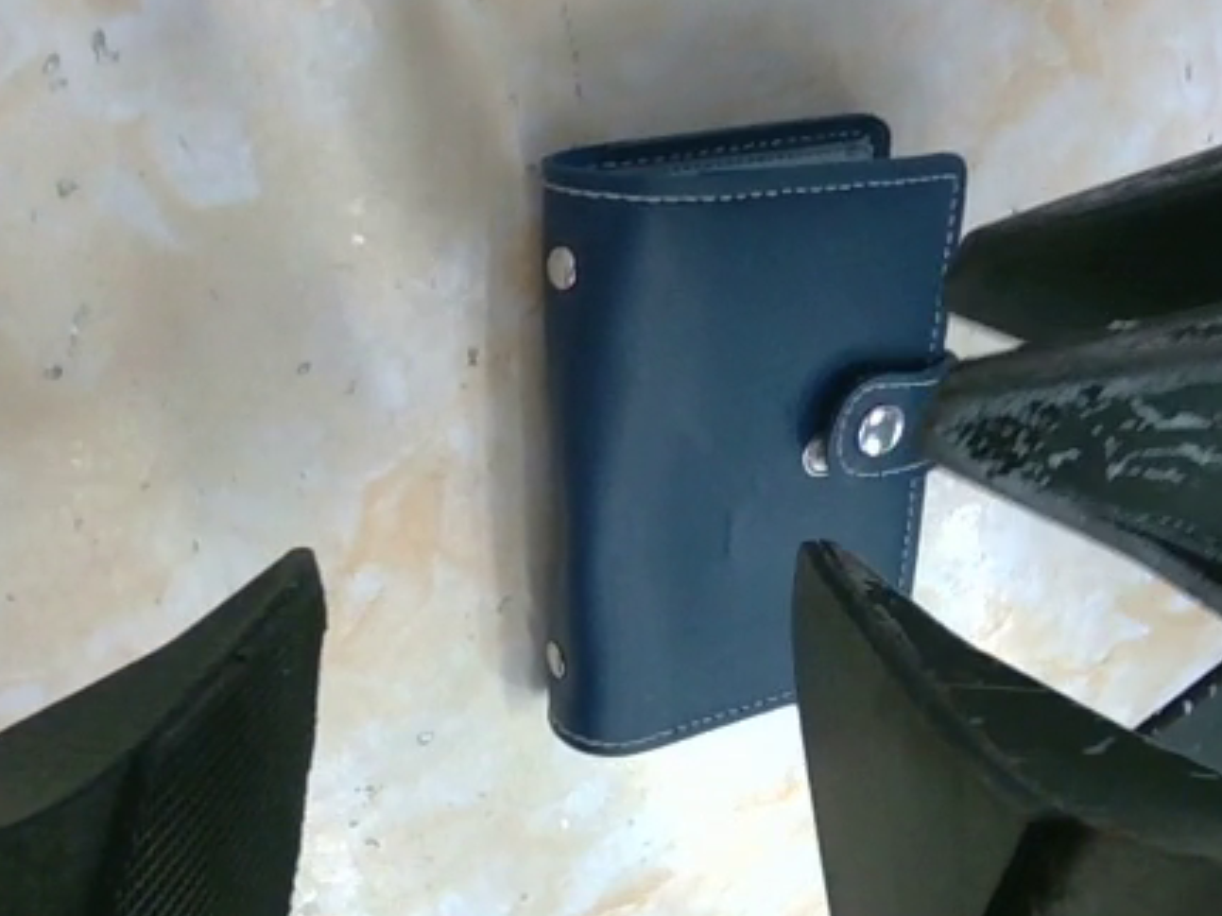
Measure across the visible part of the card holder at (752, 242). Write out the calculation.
True span ≈ 10.7 cm
Edge pixels: (752, 129), (758, 711)
Span in the image = √((758 − 752)² + (711 − 129)²) = 582 px
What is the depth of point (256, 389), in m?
0.187
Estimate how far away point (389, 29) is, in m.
0.178
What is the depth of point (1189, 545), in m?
0.134
